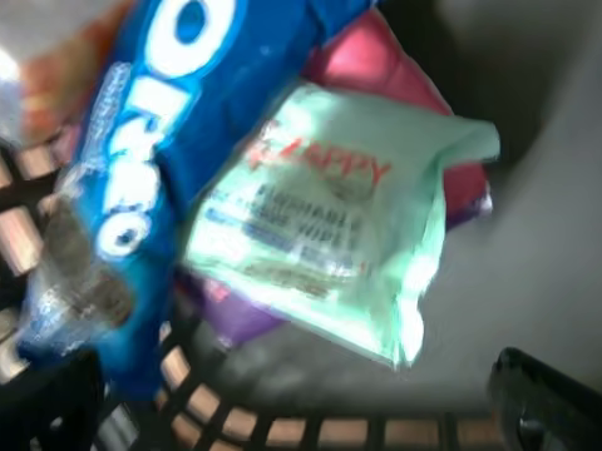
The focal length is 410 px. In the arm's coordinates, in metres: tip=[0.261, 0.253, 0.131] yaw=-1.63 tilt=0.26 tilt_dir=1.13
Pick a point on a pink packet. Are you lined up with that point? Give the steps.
Pink packet: pixel (374, 65)
Spot straight below the gripper: (312, 313)
Offset right in the image ≈ 0.011 m
Offset up in the image ≈ 0.068 m
Image right, in the arm's axes = (cos(yaw), sin(yaw)) = (cos(-1.63), sin(-1.63)) = (-0.059, -0.998)
Image up, in the arm's axes = (-sin(yaw), cos(yaw)) = (0.998, -0.059)
Move = offset right × image right + offset up × image up = 0.011 × (-0.059, -0.998) + 0.068 × (0.998, -0.059) = (0.067, -0.015) m
Goal = tip + move = (0.261, 0.253) + (0.067, -0.015) = (0.328, 0.238) m
Length of the move = √(0.067² + (-0.015)²) = 0.069 m
Lined up (within 0.02 m)? 0.069 ≥ 0.02, so no
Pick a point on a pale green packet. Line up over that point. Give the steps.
Pale green packet: pixel (343, 226)
Spot straight below the gripper: (312, 313)
Offset right in the image ≈ 0.006 m
Offset up in the image ≈ 0.026 m
Image right, in the arm's axes = (cos(yaw), sin(yaw)) = (cos(-1.63), sin(-1.63)) = (-0.059, -0.998)
Image up, in the arm's axes = (-sin(yaw), cos(yaw)) = (0.998, -0.059)
Move = offset right × image right + offset up × image up = 0.006 × (-0.059, -0.998) + 0.026 × (0.998, -0.059) = (0.026, -0.008) m
Goal = tip + move = (0.261, 0.253) + (0.026, -0.008) = (0.287, 0.245) m
Length of the move = √(0.026² + (-0.008)²) = 0.027 m
Lined up already (within 0.02 m)? 0.027 ≥ 0.02, so no
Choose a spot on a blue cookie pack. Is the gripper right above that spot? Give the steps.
Blue cookie pack: pixel (141, 188)
Spot straight below the gripper: (312, 313)
Offset right in the image ≈ -0.046 m
Offset up in the image ≈ 0.036 m
Image right, in the arm's axes = (cos(yaw), sin(yaw)) = (cos(-1.63), sin(-1.63)) = (-0.059, -0.998)
Image up, in the arm's axes = (-sin(yaw), cos(yaw)) = (0.998, -0.059)
Move = offset right × image right + offset up × image up = -0.046 × (-0.059, -0.998) + 0.036 × (0.998, -0.059) = (0.039, 0.044) m
Goal = tip + move = (0.261, 0.253) + (0.039, 0.044) = (0.300, 0.297) m
Length of the move = √(0.039² + 0.044²) = 0.059 m
Lined up (within 0.02 m)? 0.059 ≥ 0.02, so no
